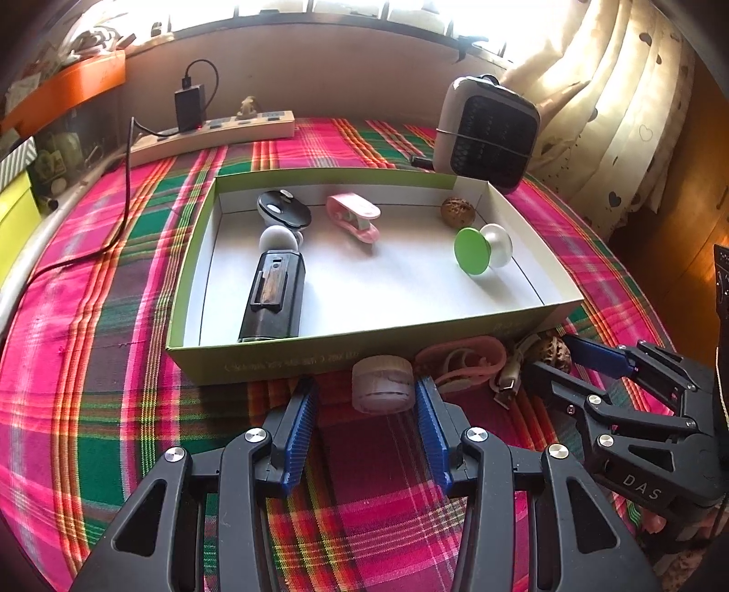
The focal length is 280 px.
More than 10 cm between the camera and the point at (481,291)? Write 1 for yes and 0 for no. 1
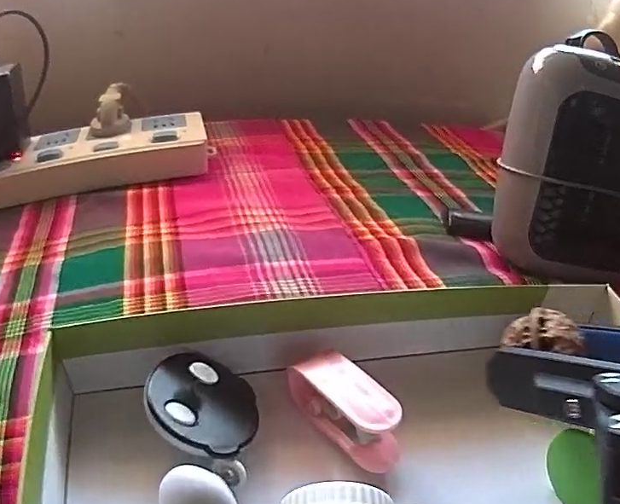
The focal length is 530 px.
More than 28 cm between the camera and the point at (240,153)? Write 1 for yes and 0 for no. 1
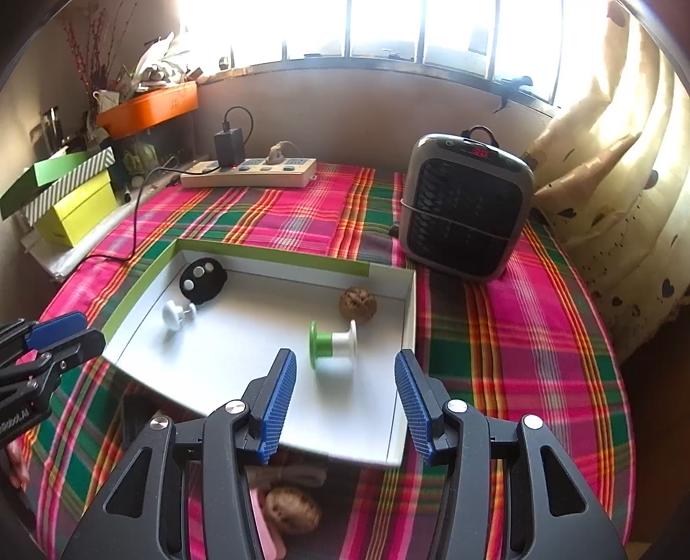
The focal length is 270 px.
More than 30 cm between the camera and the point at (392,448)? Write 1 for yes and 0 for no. 0
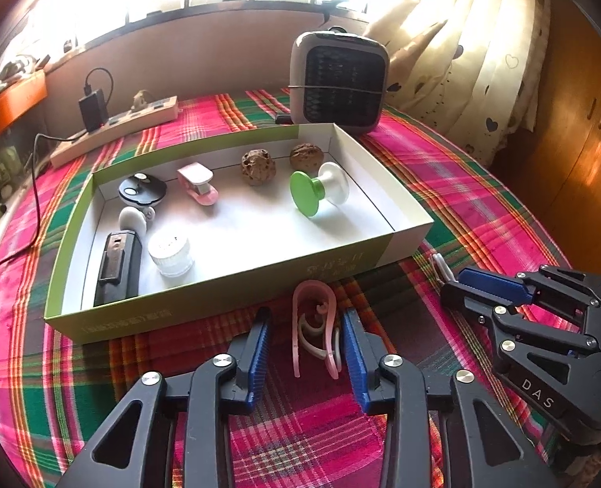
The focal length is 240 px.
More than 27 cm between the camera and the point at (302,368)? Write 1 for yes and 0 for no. 0
